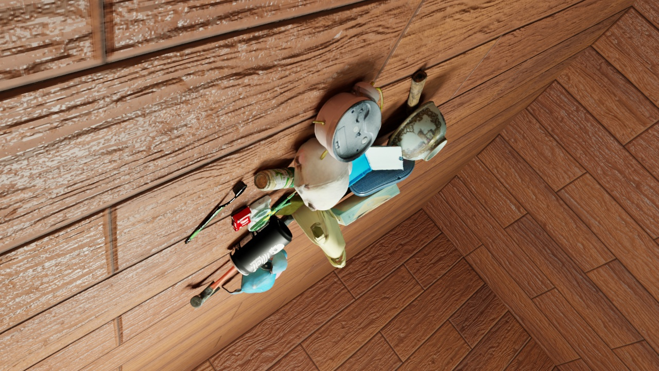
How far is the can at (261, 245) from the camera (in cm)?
114.5
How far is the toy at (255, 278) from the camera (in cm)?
143.8
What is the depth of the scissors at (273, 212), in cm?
100.7
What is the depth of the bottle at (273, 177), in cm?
89.6
